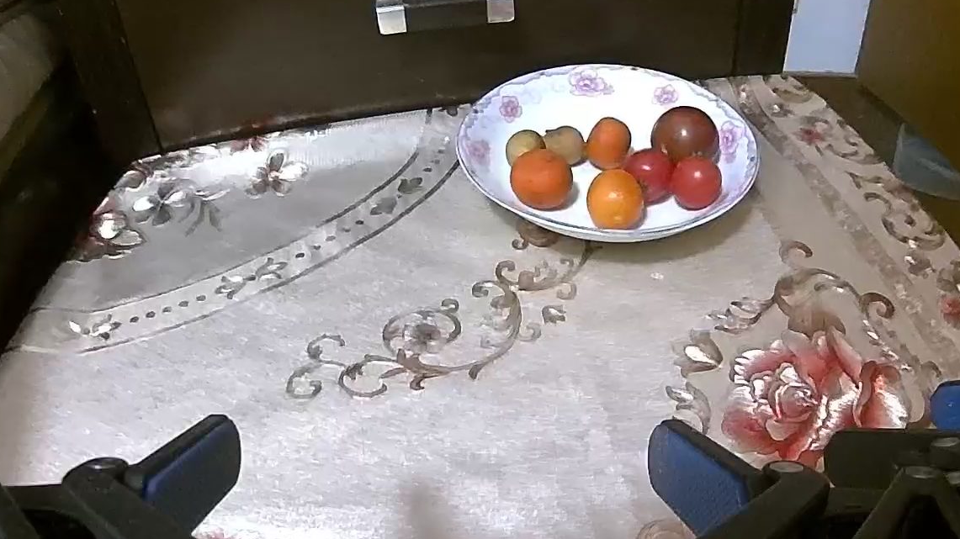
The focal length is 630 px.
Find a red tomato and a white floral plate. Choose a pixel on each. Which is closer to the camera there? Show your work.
Red tomato: pixel (650, 166), depth ≈ 33.7 cm
White floral plate: pixel (538, 102), depth ≈ 41.9 cm
Compare the depths: 33.7 < 41.9
Closer to the camera: red tomato
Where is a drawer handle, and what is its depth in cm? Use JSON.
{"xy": [431, 10], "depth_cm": 38.1}
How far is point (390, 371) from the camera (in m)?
0.295
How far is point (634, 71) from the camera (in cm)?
41.3
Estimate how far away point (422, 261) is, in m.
0.348
